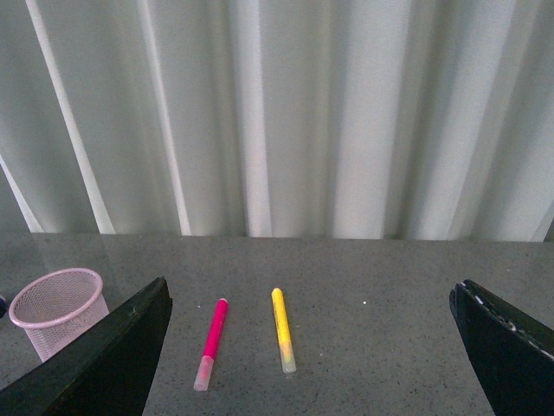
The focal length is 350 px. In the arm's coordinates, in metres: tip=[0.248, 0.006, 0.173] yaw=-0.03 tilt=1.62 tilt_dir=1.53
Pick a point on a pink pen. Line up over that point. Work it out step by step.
Pink pen: at (211, 339)
Going straight down, the gripper lands: below the picture
Gap right in the picture ≈ -0.098 m
Gap up in the picture ≈ 0.233 m
Picture right, in the arm's axes = (cos(yaw), sin(yaw)) = (cos(-0.03), sin(-0.03)) = (1.000, -0.030)
Picture up, in the arm's axes = (-sin(yaw), cos(yaw)) = (0.030, 1.000)
Move = gap right × picture right + gap up × picture up = -0.098 × (1.000, -0.030) + 0.233 × (0.030, 1.000) = (-0.091, 0.236) m
Target = tip + move = (0.248, 0.006) + (-0.091, 0.236) = (0.157, 0.242) m
Length of the move = √((-0.091)² + 0.236²) = 0.253 m
Lined up already (within 0.02 m)? 0.253 ≥ 0.02, so no
